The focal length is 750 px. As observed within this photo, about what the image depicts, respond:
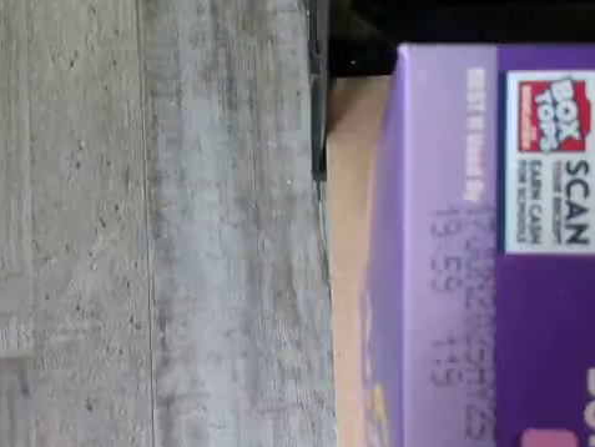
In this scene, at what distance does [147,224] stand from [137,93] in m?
0.067

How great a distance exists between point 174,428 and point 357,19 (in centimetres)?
21.9

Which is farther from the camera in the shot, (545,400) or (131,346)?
(131,346)

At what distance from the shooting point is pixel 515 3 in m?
0.246

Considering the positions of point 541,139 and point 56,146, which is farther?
point 56,146

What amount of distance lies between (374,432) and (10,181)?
29.3 cm

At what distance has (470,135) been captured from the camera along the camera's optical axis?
0.102 m

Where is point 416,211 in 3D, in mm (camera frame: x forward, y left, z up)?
(102, -16, 2)

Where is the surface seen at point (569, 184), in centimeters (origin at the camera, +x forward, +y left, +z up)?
(10.0, -3.6, 0.5)

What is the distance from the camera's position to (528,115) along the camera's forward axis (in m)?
0.101

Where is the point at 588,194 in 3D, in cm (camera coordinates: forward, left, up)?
(10.0, -3.9, 0.4)

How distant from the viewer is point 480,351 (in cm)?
10.0

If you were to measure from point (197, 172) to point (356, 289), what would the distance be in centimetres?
12.3

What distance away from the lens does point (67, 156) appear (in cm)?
38.2

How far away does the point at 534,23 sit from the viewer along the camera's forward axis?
0.250 metres

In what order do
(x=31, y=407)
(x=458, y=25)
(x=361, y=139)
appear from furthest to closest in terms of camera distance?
(x=31, y=407) > (x=361, y=139) > (x=458, y=25)

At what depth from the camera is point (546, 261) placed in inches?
3.92

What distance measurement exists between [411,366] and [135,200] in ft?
0.973

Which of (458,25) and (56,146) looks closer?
(458,25)

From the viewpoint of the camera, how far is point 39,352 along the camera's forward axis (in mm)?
373

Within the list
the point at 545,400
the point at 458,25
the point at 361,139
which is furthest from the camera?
the point at 361,139

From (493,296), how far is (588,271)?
0.013m

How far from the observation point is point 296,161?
38.1 cm
